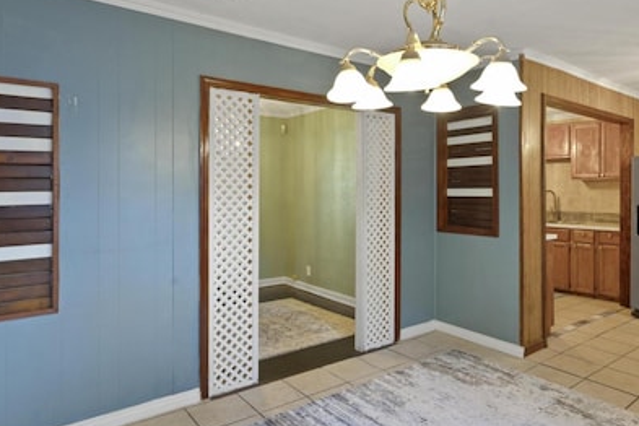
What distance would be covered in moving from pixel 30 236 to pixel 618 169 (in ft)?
20.2

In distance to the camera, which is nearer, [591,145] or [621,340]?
[621,340]

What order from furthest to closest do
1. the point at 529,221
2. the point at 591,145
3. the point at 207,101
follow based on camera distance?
the point at 591,145, the point at 529,221, the point at 207,101

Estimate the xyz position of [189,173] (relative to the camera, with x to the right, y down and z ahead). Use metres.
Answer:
(-0.87, -0.28, 3.15)

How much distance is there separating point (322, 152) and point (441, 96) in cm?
404

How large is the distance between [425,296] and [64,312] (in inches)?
123

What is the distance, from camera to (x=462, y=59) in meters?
1.58

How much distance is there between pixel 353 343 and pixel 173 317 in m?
1.82

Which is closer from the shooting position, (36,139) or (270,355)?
(36,139)

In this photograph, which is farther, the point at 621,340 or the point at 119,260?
the point at 621,340

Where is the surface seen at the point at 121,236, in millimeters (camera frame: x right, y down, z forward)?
(-1209, 132, 2927)

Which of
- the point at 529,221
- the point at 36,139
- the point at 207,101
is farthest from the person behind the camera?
the point at 529,221

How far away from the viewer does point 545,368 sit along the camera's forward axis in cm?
363

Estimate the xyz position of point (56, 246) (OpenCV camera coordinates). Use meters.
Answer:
(-1.48, 0.18, 2.72)

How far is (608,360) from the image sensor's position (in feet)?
12.3

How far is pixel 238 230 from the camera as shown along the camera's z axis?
3366mm

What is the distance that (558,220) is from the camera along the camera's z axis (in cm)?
657

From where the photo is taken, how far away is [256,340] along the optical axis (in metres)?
3.47

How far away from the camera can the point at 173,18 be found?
118 inches

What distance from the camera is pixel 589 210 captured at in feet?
20.7

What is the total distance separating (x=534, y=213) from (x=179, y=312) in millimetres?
2995

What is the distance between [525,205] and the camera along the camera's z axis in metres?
3.79

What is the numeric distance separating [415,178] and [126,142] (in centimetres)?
267
